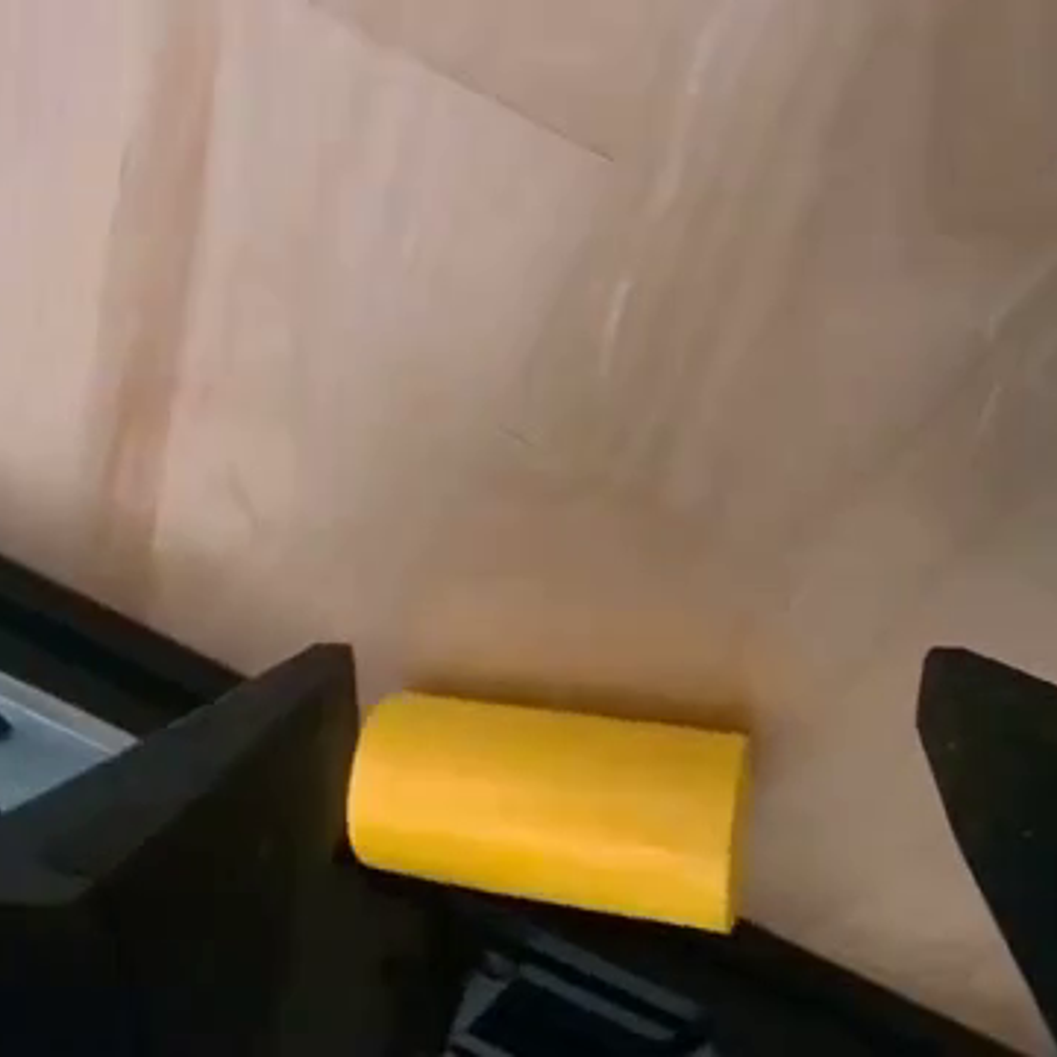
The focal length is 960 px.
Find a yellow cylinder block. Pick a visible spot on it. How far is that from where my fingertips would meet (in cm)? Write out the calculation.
Where the fingertips would meet: at (639, 705), depth: about 11.0 cm
Yellow cylinder block: at (544, 805), depth: about 14.3 cm
Ahead = object depth - fingertip depth = 14.3 - 11.0 = 3.3 cm
Right of the fingertips: about -1.1 cm
Down from the fingertips: about 2.1 cm
Distance = sqrt(ahead^2 + right^2 + down^2) = sqrt(3.3^2 + (-1.1)^2 + 2.1^2) = 4.1 cm
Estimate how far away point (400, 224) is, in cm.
11.9
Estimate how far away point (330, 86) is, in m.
0.110
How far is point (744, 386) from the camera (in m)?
0.120
